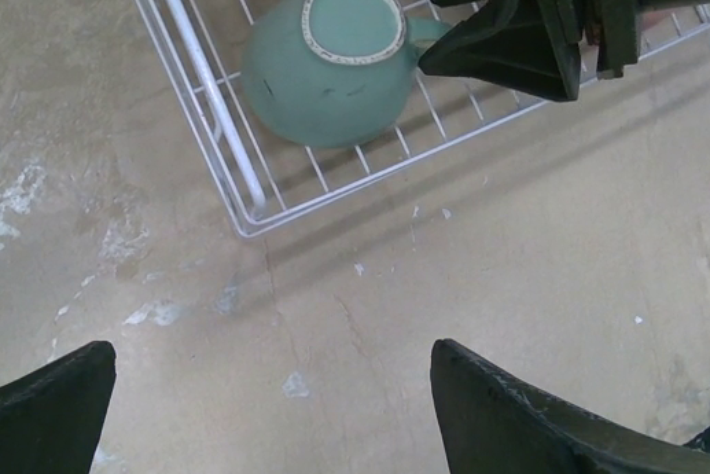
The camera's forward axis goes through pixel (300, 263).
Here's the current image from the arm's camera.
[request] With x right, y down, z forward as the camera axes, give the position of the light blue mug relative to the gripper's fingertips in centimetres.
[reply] [2.1, -11.8, 9.7]
